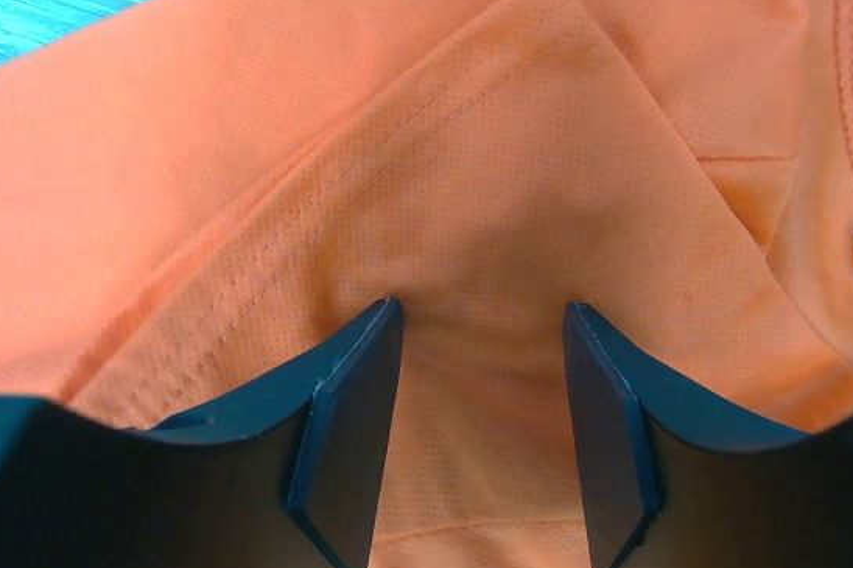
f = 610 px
From the fingertips, the distance to the cloth at <503, 95> comes to 5.3 centimeters.
